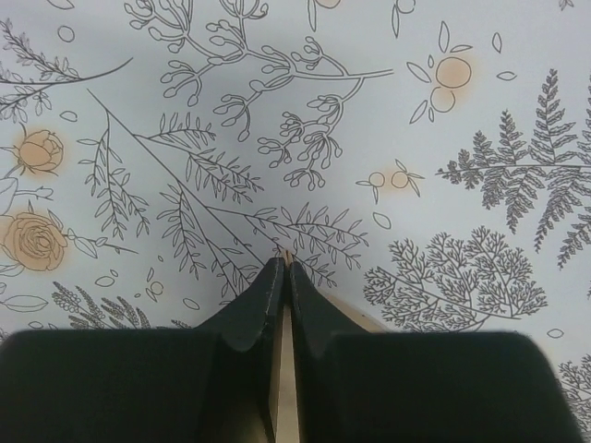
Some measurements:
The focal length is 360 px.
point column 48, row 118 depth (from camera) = 145 millimeters
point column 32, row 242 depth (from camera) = 157 millimeters
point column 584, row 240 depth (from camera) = 144 millimeters
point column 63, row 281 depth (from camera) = 160 millimeters
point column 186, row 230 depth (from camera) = 152 millimeters
